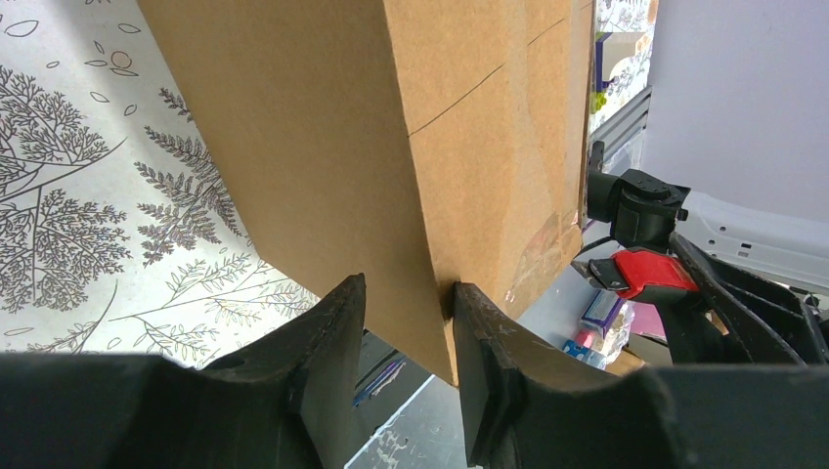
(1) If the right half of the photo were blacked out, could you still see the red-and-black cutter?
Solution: no
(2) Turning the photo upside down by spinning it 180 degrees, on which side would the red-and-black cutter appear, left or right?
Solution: left
